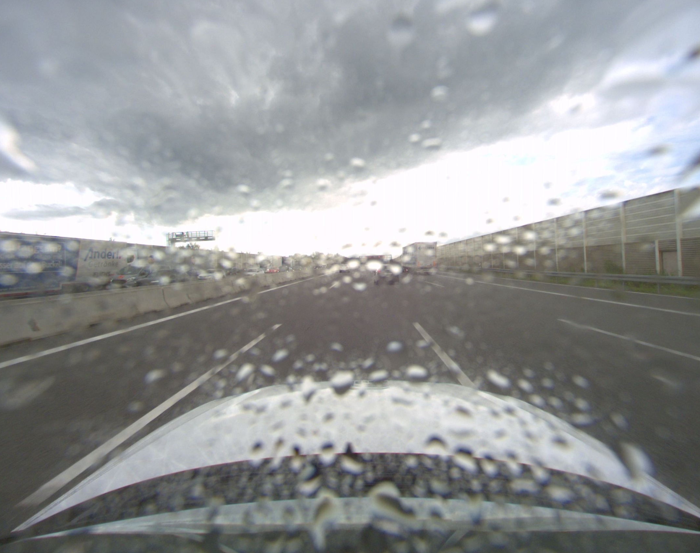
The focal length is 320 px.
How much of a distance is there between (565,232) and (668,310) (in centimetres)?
2394

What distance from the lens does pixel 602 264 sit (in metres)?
24.8

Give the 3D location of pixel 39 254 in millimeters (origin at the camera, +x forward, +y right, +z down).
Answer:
(20638, -19773, -1426)

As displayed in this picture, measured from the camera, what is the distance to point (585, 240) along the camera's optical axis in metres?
26.7

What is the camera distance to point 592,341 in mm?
5806

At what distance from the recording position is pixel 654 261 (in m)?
20.3

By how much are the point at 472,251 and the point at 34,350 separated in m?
56.9

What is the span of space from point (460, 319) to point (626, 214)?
22951mm

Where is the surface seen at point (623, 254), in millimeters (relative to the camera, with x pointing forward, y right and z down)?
(22713, 20190, -1631)

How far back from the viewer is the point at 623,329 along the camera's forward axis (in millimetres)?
6715

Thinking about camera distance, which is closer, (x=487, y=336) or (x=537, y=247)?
(x=487, y=336)

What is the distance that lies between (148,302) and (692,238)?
90.8 ft

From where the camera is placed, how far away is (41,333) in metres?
7.14

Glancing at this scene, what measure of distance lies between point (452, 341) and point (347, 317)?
3.65m

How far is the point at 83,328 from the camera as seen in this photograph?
8.17 m

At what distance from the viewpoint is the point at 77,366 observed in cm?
518

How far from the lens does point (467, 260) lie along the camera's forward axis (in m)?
57.9

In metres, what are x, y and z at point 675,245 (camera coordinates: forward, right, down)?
(18.84, 19.99, -1.89)

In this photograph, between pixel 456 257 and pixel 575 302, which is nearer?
pixel 575 302

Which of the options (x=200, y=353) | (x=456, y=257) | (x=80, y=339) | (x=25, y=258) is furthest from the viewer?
(x=456, y=257)

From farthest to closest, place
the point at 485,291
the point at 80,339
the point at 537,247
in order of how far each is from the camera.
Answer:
the point at 537,247 → the point at 485,291 → the point at 80,339

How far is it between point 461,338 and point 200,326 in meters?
6.36

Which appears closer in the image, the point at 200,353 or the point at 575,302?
the point at 200,353
